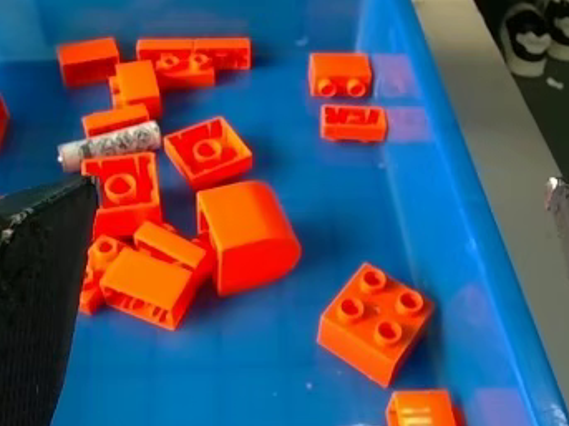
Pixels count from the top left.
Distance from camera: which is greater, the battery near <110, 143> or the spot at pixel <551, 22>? spot at pixel <551, 22>
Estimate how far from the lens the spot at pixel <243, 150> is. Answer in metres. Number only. 0.285
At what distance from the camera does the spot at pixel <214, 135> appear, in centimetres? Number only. 29.9
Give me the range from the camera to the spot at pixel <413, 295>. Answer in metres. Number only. 0.233
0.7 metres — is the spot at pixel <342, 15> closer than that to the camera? yes
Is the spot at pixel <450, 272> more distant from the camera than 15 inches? no
